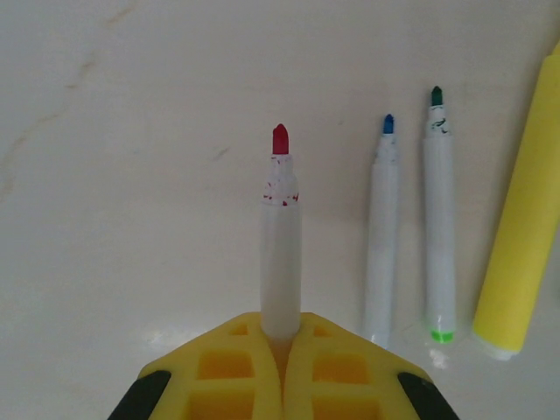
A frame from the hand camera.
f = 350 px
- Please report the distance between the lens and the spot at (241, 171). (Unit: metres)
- 0.127 m
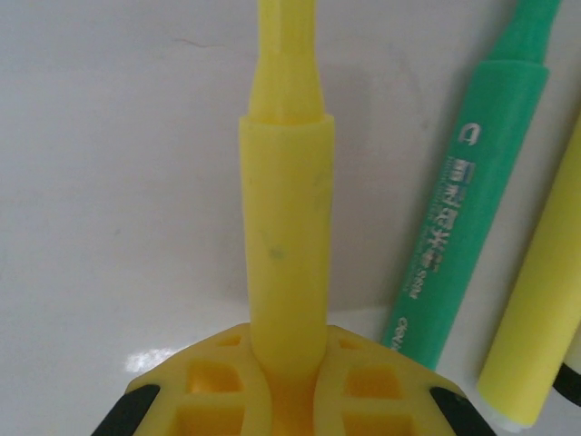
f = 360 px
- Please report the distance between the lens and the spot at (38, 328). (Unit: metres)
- 0.111 m
